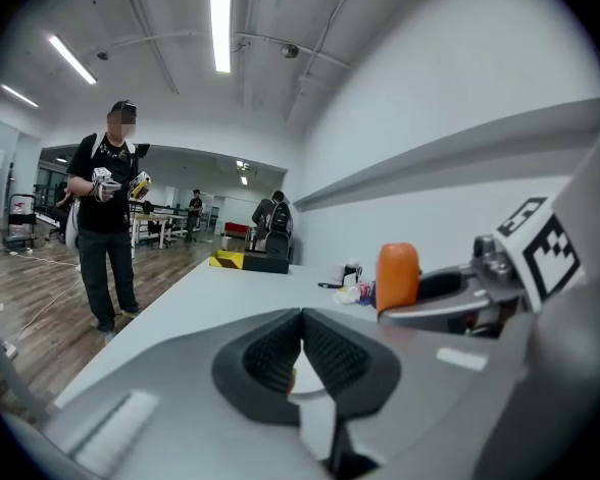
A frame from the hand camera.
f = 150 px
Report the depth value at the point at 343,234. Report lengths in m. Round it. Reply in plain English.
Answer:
From the viewpoint of this photo, the point at 343,234 is 1.3 metres away.
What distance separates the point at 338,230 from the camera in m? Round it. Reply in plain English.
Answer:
The camera sees the point at 338,230 at a depth of 1.4 metres.
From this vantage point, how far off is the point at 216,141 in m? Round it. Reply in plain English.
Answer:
From where the picture was taken, the point at 216,141 is about 2.2 metres away.
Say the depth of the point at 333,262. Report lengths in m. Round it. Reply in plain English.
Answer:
From the lens, the point at 333,262 is about 1.4 metres away.
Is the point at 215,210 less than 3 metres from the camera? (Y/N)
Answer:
N
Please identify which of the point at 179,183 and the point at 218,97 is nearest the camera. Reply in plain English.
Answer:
Checking the point at 179,183 against the point at 218,97, the one with less depth is the point at 218,97.
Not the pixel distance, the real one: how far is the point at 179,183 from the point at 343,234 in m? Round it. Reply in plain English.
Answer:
The distance of the point at 179,183 from the point at 343,234 is about 4.8 metres.
